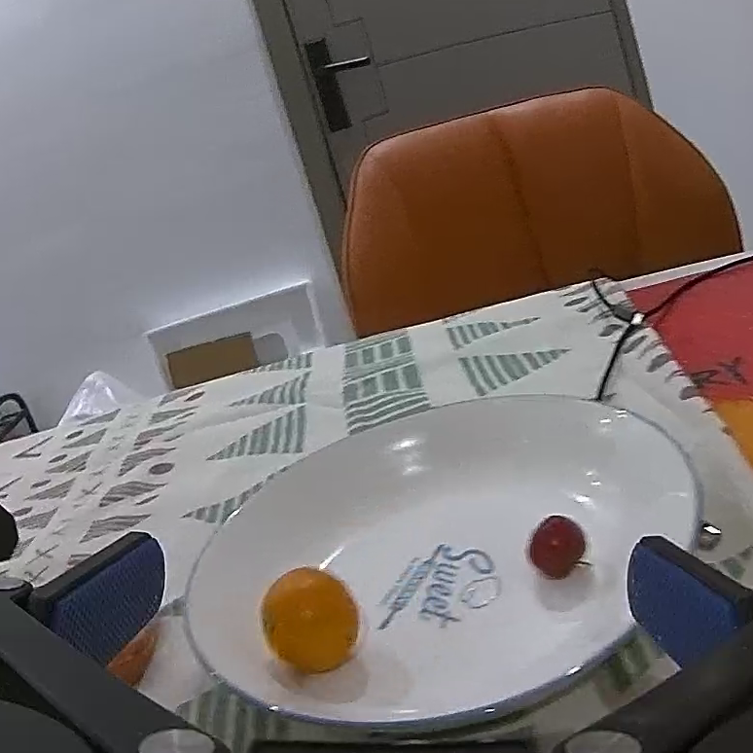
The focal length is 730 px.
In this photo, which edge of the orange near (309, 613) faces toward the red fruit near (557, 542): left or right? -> right
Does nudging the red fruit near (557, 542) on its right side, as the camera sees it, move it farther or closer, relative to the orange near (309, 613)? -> closer
